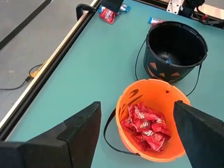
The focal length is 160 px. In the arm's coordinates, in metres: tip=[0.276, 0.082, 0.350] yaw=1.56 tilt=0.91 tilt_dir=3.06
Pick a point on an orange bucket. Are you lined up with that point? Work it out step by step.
Orange bucket: pixel (149, 123)
Where the gripper would land if lowered vertically: (115, 161)
Offset right in the image ≈ 0.087 m
Offset up in the image ≈ 0.087 m
Image right, in the arm's axes = (cos(yaw), sin(yaw)) = (cos(1.56), sin(1.56)) = (0.011, 1.000)
Image up, in the arm's axes = (-sin(yaw), cos(yaw)) = (-1.000, 0.011)
Move = offset right × image right + offset up × image up = 0.087 × (0.011, 1.000) + 0.087 × (-1.000, 0.011) = (-0.086, 0.088) m
Goal = tip + move = (0.276, 0.082) + (-0.086, 0.088) = (0.190, 0.170) m
Length of the move = √((-0.086)² + 0.088²) = 0.123 m
Lined up (within 0.02 m)? 0.123 ≥ 0.02, so no
